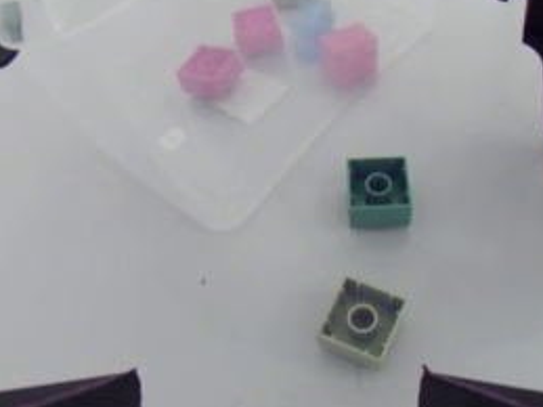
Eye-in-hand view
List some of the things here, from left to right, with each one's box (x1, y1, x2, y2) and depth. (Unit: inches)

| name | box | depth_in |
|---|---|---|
| teal toy block | [319, 277, 405, 369] | 8.4 |
| pink toy block | [319, 23, 377, 86] | 10.6 |
| teal toy block | [348, 157, 413, 229] | 9.1 |

